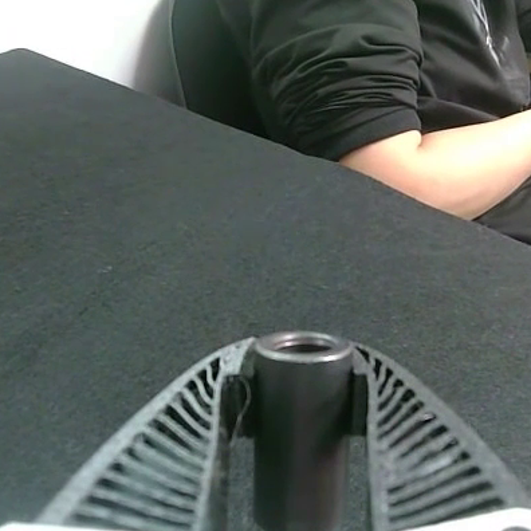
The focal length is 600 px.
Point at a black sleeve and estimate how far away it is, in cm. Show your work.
Pixel: (303, 439)
Endpoints: (249, 433), (349, 436)
Span in pixels = sqrt((349 - 249)**2 + (436 - 433)**2) = 100 px
Actual span ~ 2.1 cm
Depth = focal length * actual span / span in pixels = 600 * 2.1 / 100 = 12.6 cm
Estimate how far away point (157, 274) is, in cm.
32.1
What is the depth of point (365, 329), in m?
0.308
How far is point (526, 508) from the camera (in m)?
0.085
